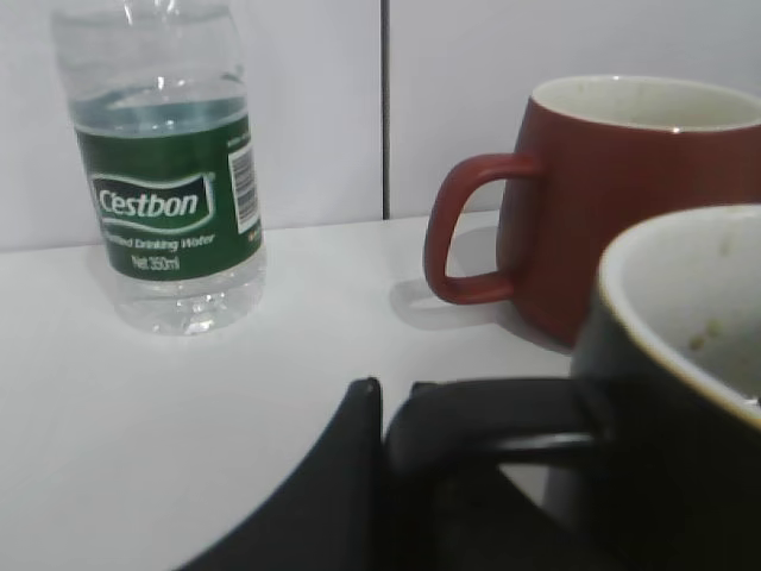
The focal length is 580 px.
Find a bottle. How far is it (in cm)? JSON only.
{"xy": [151, 68], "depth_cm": 18.8}
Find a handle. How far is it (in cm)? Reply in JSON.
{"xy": [482, 169], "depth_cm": 19.9}
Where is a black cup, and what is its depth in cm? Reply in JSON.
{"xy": [654, 419], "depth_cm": 7.3}
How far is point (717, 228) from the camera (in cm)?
11.1
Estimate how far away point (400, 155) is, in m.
0.31
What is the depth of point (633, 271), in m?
0.10
